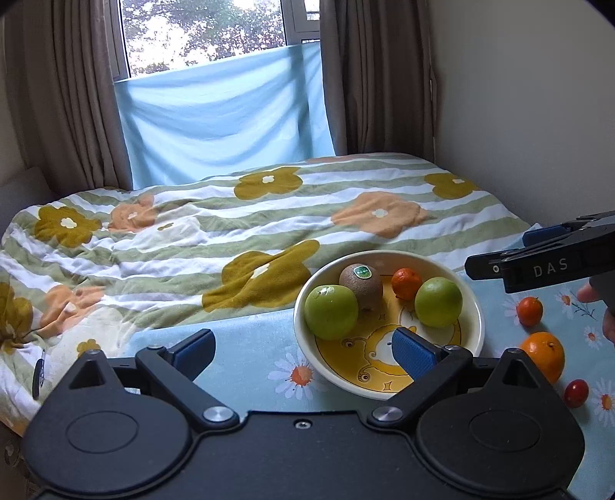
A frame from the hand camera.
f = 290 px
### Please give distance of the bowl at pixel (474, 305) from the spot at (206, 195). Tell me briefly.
Roughly 39.1 inches in a straight line.

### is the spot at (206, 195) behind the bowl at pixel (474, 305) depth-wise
Yes

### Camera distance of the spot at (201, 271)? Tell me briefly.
Estimated at 28.6 inches.

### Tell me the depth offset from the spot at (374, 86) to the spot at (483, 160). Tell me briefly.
Looks like -7.5 inches.

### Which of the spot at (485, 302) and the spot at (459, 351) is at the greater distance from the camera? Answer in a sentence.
The farther one is the spot at (485, 302).

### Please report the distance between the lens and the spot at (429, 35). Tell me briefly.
Approximately 38.3 inches.

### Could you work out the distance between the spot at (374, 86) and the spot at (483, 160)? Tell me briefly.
approx 25.3 inches

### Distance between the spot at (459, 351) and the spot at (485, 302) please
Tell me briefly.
11.0 inches or so.

